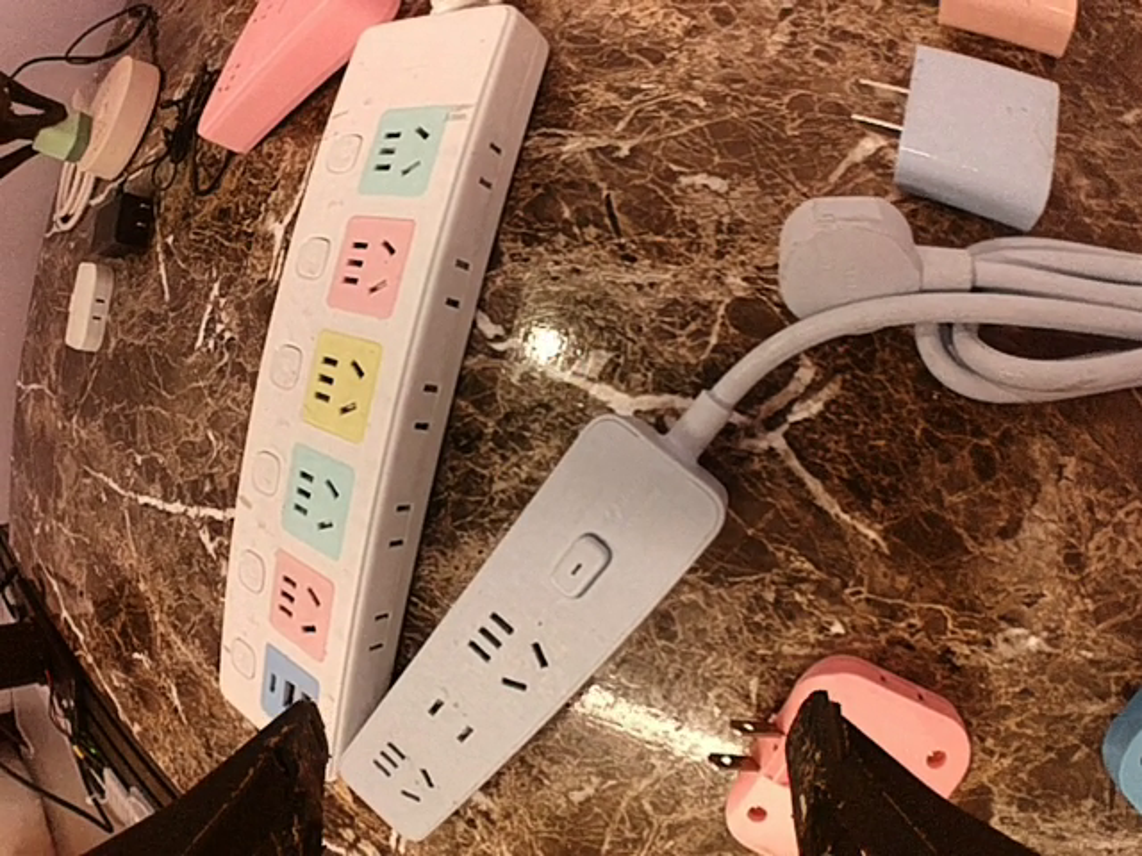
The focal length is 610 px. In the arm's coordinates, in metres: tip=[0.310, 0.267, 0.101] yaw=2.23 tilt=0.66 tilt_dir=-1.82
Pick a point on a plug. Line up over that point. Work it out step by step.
Plug: at (982, 120)
Going straight down, the gripper lands at: (687, 617)
Error right in the image ~ 0.092 m
Error up in the image ~ 0.131 m
Image right, in the arm's axes = (cos(yaw), sin(yaw)) = (cos(2.23), sin(2.23)) = (-0.612, 0.790)
Image up, in the arm's axes = (-sin(yaw), cos(yaw)) = (-0.790, -0.612)
Move = error right * image right + error up * image up = 0.092 * (-0.612, 0.790) + 0.131 * (-0.790, -0.612) = (-0.160, -0.007) m
Target = tip + move = (0.310, 0.267) + (-0.160, -0.007) = (0.150, 0.260) m
Distance to move = sqrt((-0.160)**2 + (-0.007)**2) = 0.160 m
Lined up to begin with (within 0.02 m)? 0.160 >= 0.02, so no
